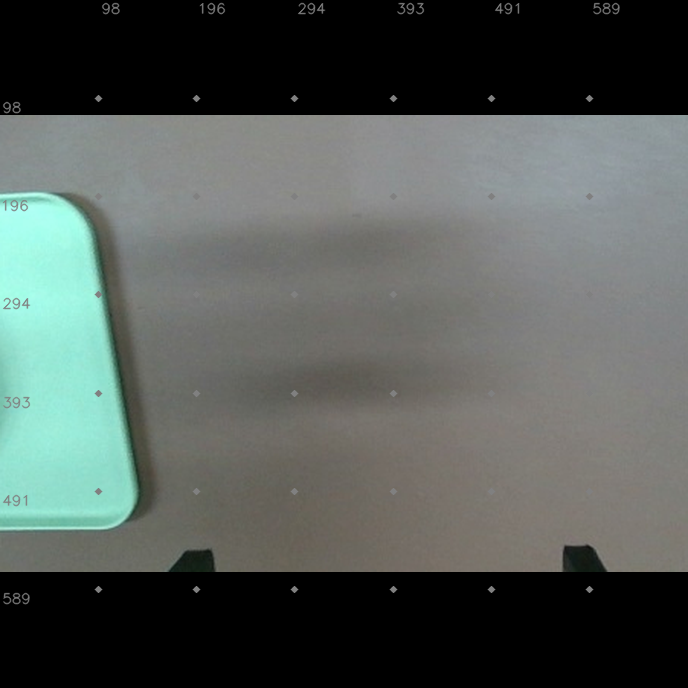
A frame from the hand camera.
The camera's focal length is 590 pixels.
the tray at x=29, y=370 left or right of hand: left
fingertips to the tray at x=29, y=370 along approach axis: 11.8 in
